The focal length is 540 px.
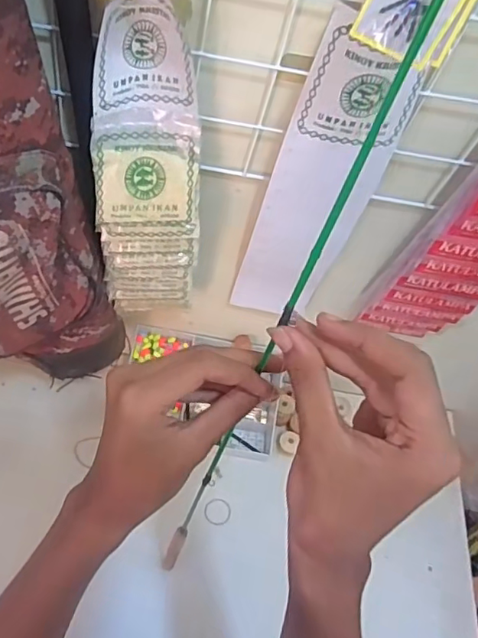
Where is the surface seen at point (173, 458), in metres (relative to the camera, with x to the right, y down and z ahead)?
(-0.041, 0.082, 0.315)

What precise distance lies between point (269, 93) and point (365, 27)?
0.123 meters

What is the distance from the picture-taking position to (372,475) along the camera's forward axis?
0.268 metres

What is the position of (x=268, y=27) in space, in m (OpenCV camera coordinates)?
(0.018, -0.219, 0.412)

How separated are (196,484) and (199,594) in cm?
14.0

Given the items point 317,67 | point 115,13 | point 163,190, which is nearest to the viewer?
point 115,13

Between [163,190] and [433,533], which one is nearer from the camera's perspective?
[163,190]

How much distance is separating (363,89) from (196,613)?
655 millimetres

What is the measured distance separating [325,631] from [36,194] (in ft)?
1.152

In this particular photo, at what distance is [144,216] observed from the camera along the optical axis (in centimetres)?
50.0

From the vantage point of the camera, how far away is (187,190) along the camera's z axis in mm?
494

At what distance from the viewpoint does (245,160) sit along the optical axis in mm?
514

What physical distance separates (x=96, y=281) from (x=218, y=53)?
0.828ft

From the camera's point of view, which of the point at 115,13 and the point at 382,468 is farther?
the point at 115,13

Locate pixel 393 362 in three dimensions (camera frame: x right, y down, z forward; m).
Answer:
(0.067, 0.020, 0.261)

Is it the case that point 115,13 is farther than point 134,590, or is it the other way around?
point 134,590

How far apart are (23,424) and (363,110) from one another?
63.8cm

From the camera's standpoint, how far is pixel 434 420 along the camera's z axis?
0.259 m

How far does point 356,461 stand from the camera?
0.888 feet

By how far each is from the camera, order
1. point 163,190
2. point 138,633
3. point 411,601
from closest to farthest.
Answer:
point 163,190, point 138,633, point 411,601

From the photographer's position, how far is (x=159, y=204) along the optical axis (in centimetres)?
49.7

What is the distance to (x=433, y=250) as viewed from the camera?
0.565 m

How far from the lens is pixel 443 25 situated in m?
0.333
